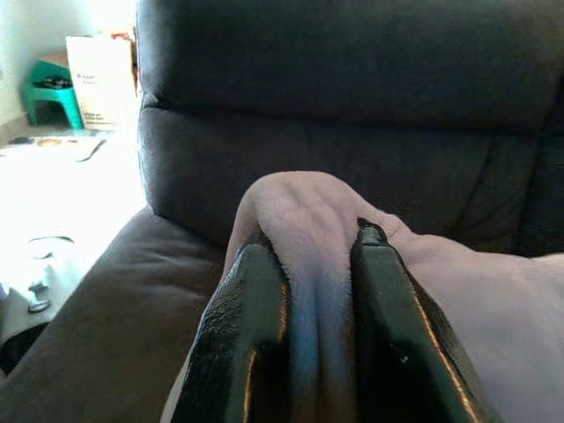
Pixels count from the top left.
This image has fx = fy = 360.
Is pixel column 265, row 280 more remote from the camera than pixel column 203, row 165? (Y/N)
N.
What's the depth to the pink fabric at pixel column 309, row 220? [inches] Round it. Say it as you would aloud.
Three inches.
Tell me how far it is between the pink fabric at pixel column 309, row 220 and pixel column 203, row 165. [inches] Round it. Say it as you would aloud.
Nineteen inches.
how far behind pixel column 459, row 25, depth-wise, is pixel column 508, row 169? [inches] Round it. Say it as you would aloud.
Three inches.
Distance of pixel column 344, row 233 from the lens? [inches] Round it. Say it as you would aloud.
Three inches.
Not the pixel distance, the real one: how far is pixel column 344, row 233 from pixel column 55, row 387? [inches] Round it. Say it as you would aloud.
Fifteen inches.
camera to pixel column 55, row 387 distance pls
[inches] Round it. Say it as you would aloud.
Thirteen inches.
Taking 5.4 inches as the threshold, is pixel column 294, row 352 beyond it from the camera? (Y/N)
N.
